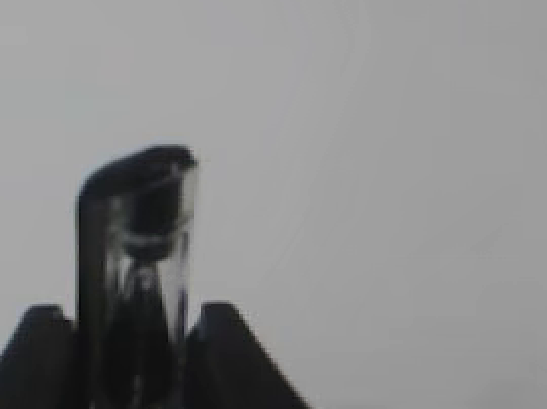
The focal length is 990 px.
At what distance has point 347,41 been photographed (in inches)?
21.97

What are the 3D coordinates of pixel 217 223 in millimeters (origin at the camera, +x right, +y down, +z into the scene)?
(-25, 9, 449)

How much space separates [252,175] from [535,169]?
14.9 cm

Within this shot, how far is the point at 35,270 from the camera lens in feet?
1.333

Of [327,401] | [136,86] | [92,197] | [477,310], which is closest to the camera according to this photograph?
[92,197]

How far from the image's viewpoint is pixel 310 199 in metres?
0.472

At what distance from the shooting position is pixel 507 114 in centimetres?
54.7

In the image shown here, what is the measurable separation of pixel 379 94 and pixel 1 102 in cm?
19.9

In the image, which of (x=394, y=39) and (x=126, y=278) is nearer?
(x=126, y=278)

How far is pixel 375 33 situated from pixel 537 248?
154 mm

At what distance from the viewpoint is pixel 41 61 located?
48.8cm

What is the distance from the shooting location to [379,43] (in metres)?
0.563

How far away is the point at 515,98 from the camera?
0.558 meters

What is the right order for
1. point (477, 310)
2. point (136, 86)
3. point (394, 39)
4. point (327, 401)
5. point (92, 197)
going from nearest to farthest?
point (92, 197)
point (327, 401)
point (477, 310)
point (136, 86)
point (394, 39)

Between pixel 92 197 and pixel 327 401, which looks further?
pixel 327 401

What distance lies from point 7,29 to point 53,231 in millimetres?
134

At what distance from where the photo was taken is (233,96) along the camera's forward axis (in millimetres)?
506

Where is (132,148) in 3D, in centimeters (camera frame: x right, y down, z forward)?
(-6.6, -2.6, 46.4)

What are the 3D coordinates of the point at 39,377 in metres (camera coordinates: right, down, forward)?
(-0.023, 0.017, 0.096)

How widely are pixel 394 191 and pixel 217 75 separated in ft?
0.351

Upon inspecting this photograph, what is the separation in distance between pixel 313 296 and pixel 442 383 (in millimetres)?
61

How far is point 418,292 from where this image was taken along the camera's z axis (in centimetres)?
45.2
